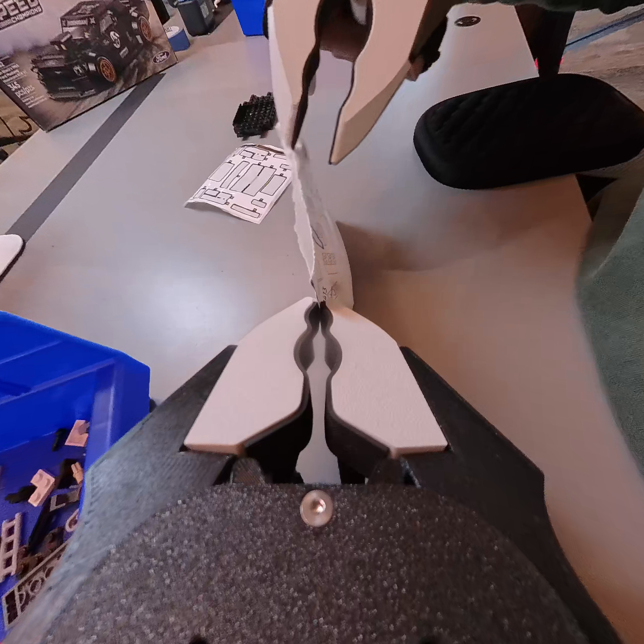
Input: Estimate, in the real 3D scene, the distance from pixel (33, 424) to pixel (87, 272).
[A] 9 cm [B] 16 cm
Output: B
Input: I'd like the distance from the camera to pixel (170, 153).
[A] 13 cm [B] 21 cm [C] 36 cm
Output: C
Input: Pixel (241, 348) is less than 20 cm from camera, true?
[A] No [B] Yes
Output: B
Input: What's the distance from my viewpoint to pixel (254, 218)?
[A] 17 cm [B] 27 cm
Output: B
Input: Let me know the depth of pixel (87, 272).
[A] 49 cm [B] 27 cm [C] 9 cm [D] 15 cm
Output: B
